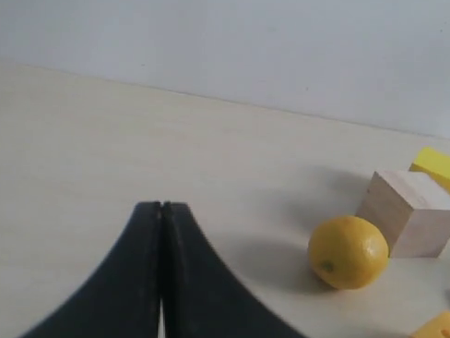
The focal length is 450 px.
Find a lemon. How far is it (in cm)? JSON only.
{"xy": [349, 248], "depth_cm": 36.8}
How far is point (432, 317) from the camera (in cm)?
38.9
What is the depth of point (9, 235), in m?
0.386
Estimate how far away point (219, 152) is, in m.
0.568
